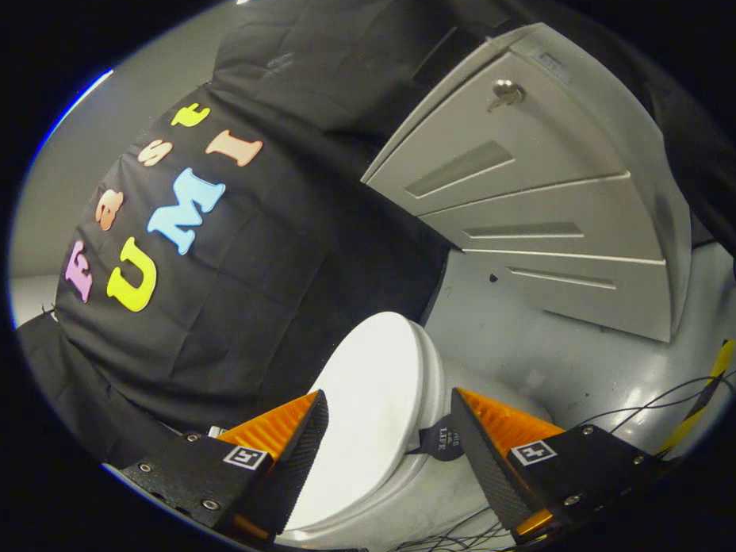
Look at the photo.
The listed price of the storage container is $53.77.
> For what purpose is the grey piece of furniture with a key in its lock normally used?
It is normally used to store documents, stationery and other belongings securely.
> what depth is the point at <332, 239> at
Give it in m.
about 1.12 m
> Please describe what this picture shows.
A fisheye view shows two black-and-orange gripper fingers above a round white-lidded container, with a grey drawer cabinet to the right and colourful letters on a black cloth to the left.
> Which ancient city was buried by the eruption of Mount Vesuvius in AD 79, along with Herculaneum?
Pompeii
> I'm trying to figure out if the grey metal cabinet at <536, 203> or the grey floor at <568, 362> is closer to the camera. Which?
the grey metal cabinet
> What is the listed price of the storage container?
The listed price of the storage container is $53.77.
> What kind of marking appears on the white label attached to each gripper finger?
A black-and-white square fiducial pattern
